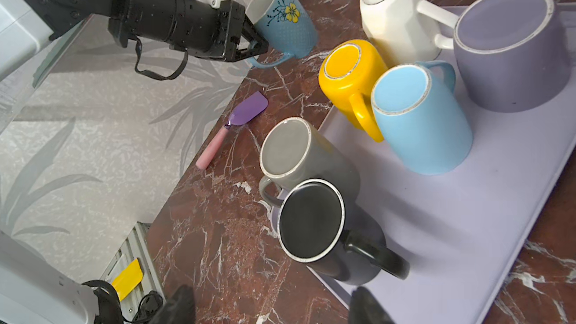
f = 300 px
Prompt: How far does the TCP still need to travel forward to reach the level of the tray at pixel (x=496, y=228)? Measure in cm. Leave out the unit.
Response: 14.3

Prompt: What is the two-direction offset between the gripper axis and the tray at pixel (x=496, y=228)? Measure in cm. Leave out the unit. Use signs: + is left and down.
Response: -21.6, 11.4

